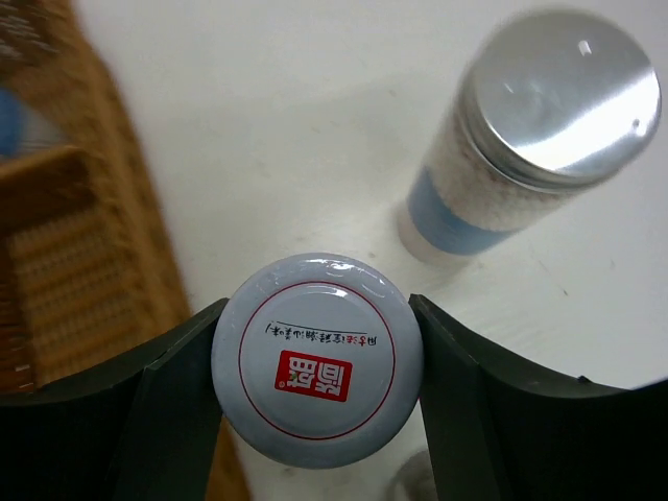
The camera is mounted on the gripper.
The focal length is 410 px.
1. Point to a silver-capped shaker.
column 522, row 146
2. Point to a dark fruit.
I don't see any dark fruit in this image.
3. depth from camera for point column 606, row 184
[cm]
The camera is 27.5cm from point column 606, row 184.
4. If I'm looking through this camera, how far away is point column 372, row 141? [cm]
It's roughly 28.2cm from the lens.
